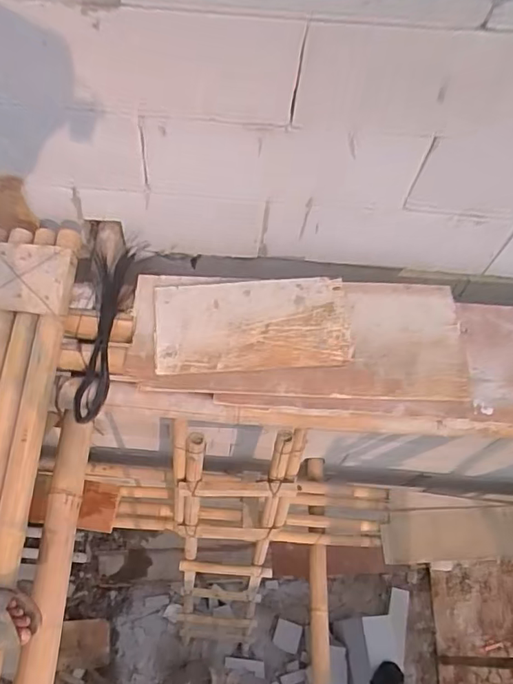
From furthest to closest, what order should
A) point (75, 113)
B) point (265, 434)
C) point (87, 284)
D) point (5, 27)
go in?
point (265, 434)
point (87, 284)
point (75, 113)
point (5, 27)

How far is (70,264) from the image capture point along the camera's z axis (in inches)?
47.81

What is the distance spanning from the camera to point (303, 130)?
120.1cm

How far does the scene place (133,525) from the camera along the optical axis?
2.643 metres

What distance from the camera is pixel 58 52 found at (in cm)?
103.1

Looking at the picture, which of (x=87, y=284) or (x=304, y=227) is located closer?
(x=87, y=284)

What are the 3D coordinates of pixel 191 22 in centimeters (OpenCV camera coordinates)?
(-11.4, -51.8, 97.7)

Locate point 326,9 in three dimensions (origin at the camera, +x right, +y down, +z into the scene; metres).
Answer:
(0.104, -0.516, 0.964)

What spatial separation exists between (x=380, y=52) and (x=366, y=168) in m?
0.268

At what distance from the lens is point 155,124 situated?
1176 mm

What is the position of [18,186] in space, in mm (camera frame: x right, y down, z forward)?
(-564, -361, 1292)

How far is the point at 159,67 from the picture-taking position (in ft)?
3.463

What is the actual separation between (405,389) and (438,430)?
0.118m

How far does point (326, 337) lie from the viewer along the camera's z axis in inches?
48.54

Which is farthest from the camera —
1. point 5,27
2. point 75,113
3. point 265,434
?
point 265,434

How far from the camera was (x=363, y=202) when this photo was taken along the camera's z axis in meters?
1.358

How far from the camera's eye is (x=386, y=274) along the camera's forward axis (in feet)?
5.130

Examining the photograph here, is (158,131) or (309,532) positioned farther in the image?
(309,532)

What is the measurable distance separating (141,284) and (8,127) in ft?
1.355

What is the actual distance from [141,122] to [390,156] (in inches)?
20.86

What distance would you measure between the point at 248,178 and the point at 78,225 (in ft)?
1.501

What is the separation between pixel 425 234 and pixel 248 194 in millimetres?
460

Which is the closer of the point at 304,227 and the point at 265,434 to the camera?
the point at 304,227
